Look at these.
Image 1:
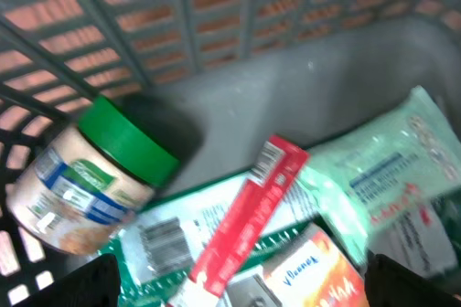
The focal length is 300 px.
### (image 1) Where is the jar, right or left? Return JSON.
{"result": "left"}

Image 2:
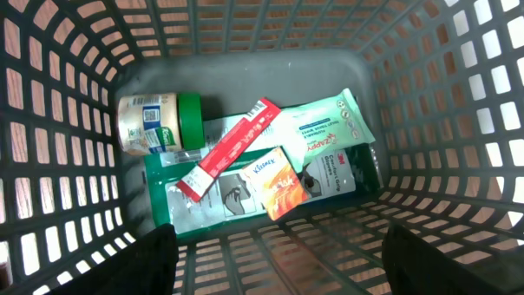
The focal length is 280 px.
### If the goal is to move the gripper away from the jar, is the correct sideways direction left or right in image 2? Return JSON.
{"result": "right"}

